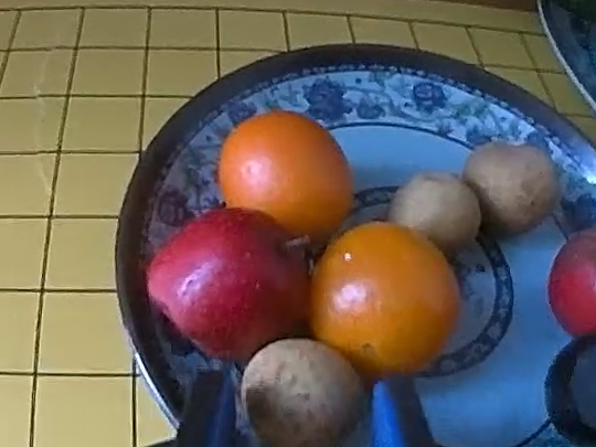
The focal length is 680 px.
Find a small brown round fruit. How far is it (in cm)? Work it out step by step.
Position in the image: (513, 180)
Endpoints: (493, 143), (536, 225)
Span in pixels = √((536 − 493)² + (225 − 143)²) = 93 px
Actual span ≈ 2.4 cm
Depth = focal length × actual span / span in pixels = 680 × 2.4 / 93 = 17.5 cm
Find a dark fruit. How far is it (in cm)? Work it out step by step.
Position in the image: (231, 280)
Endpoints: (182, 227), (283, 336)
Span in pixels = √((283 − 182)² + (336 − 227)²) = 149 px
Actual span ≈ 2.9 cm
Depth = focal length × actual span / span in pixels = 680 × 2.9 / 149 = 13.2 cm
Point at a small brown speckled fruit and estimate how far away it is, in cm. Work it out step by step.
Position in the image: (299, 390)
Endpoints: (258, 353), (342, 437)
Span in pixels = √((342 − 258)² + (437 − 353)²) = 119 px
Actual span ≈ 2.3 cm
Depth = focal length × actual span / span in pixels = 680 × 2.3 / 119 = 13.1 cm
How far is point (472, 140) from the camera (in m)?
0.202
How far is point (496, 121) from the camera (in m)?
0.203
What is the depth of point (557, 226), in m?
0.188
